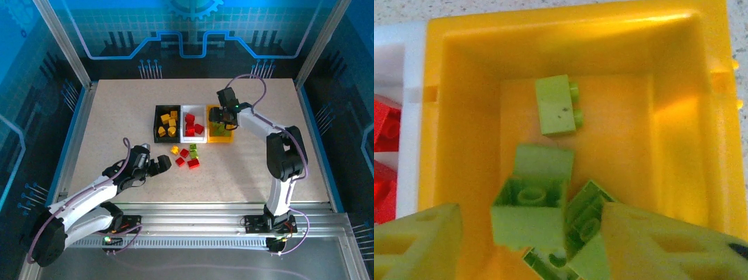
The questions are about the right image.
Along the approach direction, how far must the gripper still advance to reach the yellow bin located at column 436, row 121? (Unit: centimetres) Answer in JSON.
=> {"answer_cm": 3.3}
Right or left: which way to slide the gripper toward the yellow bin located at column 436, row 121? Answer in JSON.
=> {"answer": "left"}
